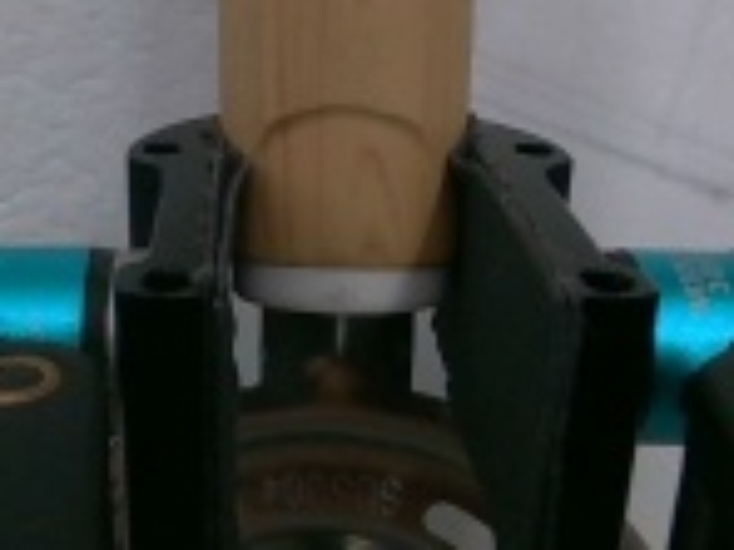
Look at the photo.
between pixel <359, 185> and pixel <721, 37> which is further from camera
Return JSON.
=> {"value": "pixel <721, 37>"}
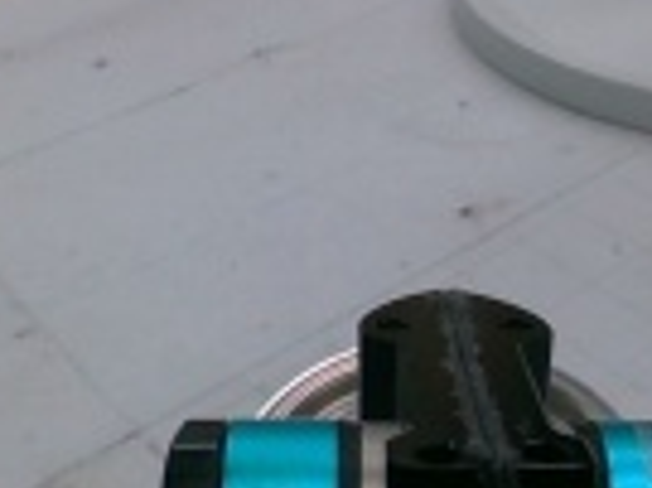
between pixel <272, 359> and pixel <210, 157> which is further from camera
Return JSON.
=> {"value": "pixel <210, 157>"}
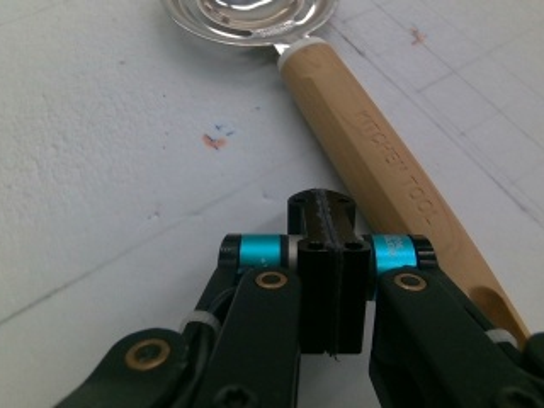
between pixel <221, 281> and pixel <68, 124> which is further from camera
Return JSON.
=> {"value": "pixel <68, 124>"}
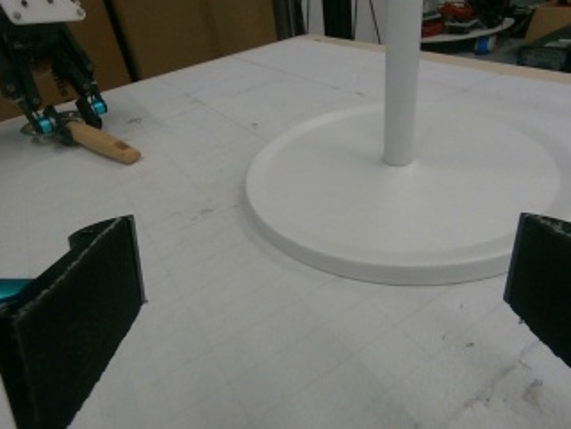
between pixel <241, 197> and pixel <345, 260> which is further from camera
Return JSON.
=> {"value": "pixel <241, 197>"}
